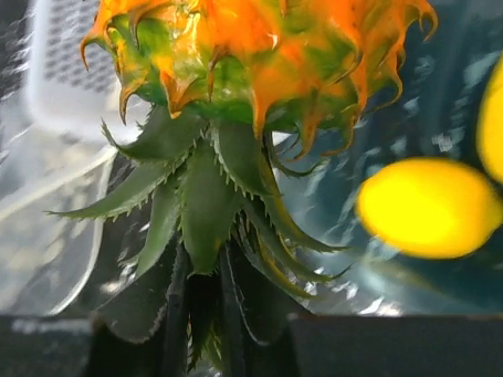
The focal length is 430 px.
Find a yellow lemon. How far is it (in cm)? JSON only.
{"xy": [431, 207], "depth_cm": 28.3}
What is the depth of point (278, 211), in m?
0.135
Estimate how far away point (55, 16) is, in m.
0.401
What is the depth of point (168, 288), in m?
0.091
